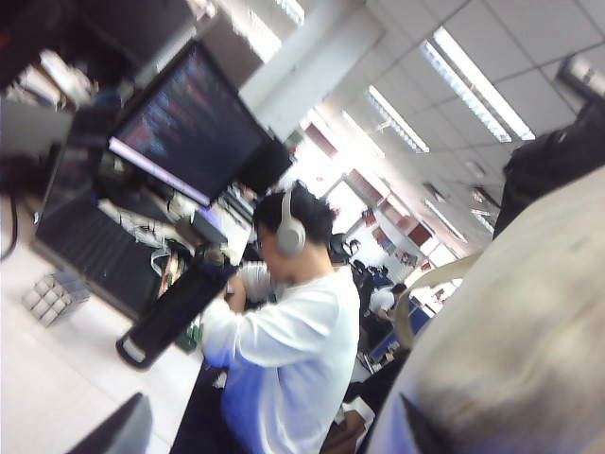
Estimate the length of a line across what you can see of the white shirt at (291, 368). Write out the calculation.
Physical size ≈ 35.6 cm
Endpoints: (226, 385), (355, 353)
Apparent size = √((355 - 226)² + (385 - 353)²) = 133 px
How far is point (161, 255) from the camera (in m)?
1.164
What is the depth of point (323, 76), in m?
4.455
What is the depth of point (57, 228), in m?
0.841
